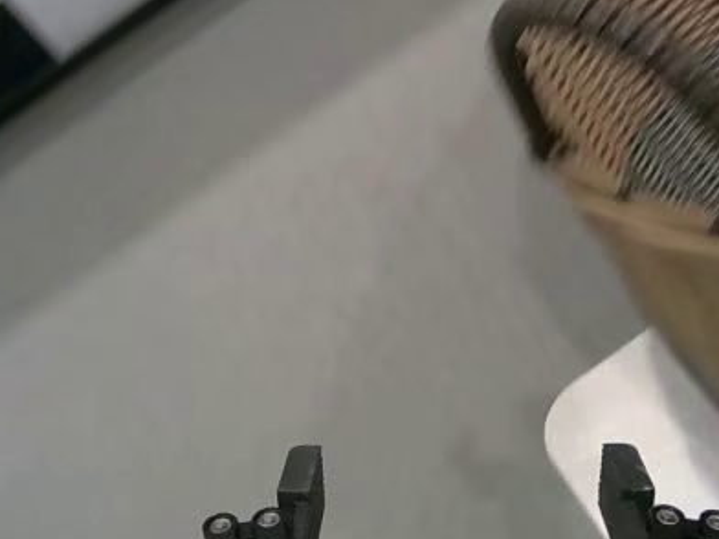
Please tell me the depth of the point at <430, 0> as seen from the camera. Reply in plain English.
The range from the camera to the point at <430, 0> is 52.4 cm.
Guess how far the point at <222, 237> is from the lens. Reply in plain English.
The distance from the camera to the point at <222, 237> is 57.3 cm.
Identify the one closer to the camera: the point at <217, 363> or the point at <288, 61>. Reply in plain English.
Measured from the camera, the closer of the point at <217, 363> and the point at <288, 61> is the point at <288, 61>.
Depth to the point at <369, 85>, please. Reply in plain English.
In camera coordinates, the point at <369, 85> has a depth of 54.3 cm.
Checking: how far is the point at <510, 28> from my camera right now? Reply in plain English.
The camera is separated from the point at <510, 28> by 20.9 cm.
What's the z-distance of the point at <43, 118> from the camera? Reply in plain English.
The distance between the lens and the point at <43, 118> is 50.1 cm.
